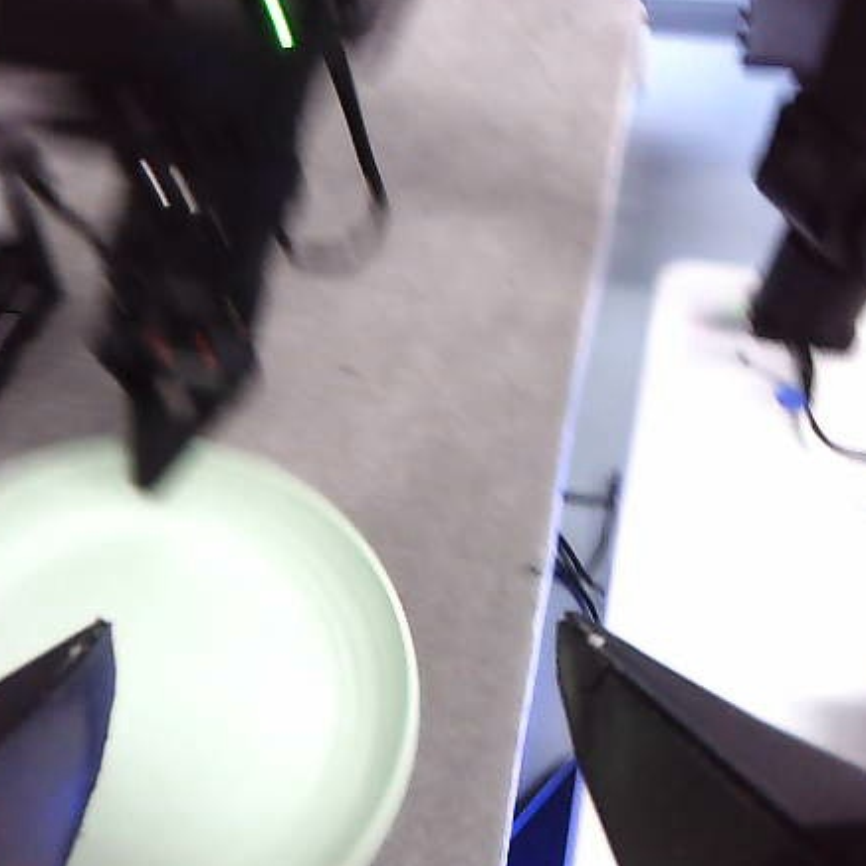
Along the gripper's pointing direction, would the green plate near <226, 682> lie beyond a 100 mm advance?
yep

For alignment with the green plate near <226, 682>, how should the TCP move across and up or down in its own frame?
Move the gripper 46 mm left and 143 mm down.

